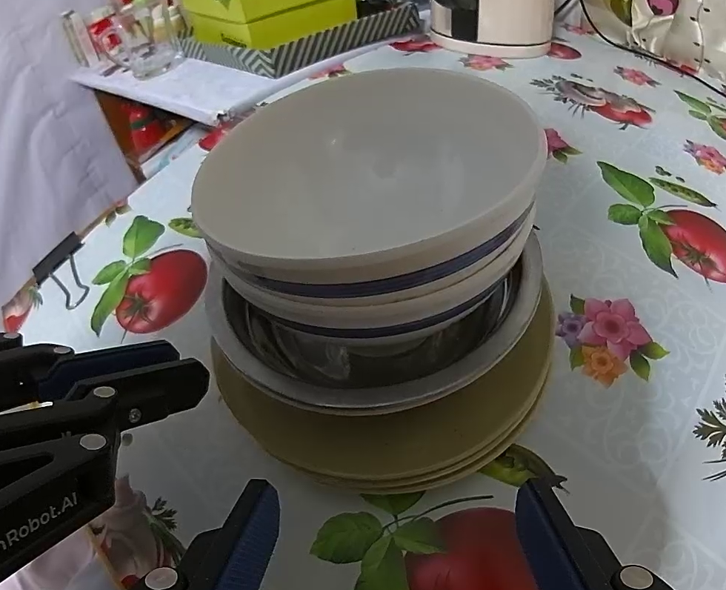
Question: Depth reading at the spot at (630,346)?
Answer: 0.197 m.

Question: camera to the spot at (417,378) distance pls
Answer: 0.136 m.

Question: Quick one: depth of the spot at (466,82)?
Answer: 0.150 m.

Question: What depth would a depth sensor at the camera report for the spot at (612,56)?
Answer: 0.458 m.

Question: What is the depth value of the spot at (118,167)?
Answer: 1.006 m.

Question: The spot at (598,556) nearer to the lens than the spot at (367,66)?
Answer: Yes.

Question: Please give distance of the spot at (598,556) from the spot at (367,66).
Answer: 0.474 m.

